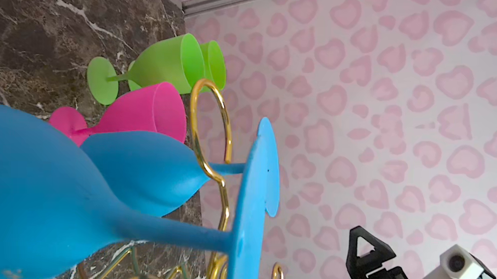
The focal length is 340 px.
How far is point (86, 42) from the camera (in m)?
0.54
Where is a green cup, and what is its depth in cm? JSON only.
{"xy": [171, 61], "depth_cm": 47.4}
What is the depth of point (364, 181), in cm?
82.6
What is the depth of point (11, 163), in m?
0.12
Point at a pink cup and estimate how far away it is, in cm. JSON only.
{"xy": [151, 109], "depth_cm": 38.7}
